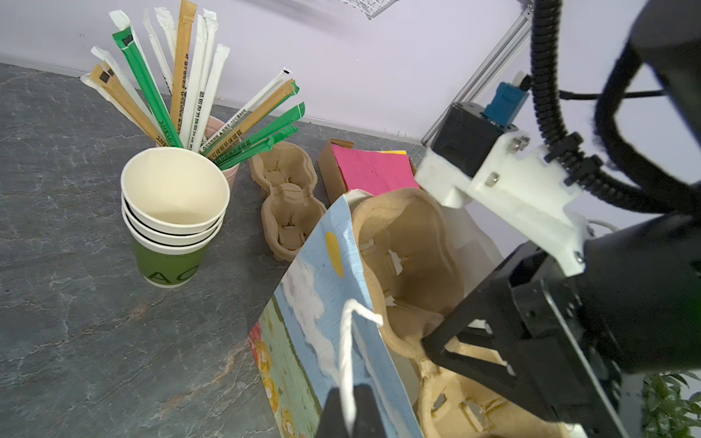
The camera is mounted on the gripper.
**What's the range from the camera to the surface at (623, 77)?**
4.4 inches.

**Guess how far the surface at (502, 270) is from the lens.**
6.2 inches.

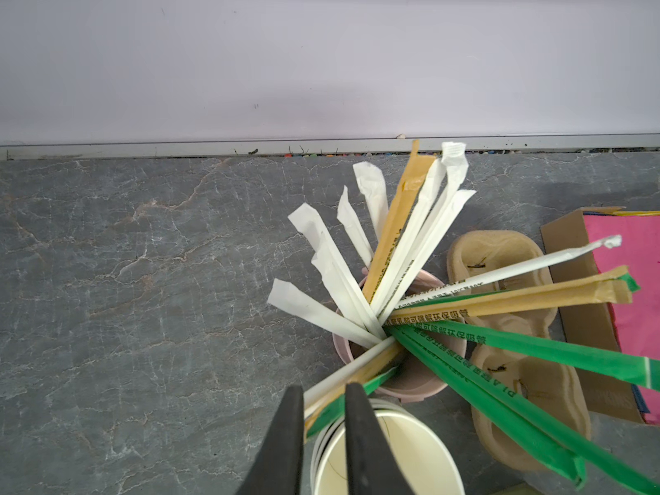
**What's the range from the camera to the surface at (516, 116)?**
15.9 inches.

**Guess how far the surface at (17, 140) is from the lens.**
14.1 inches.

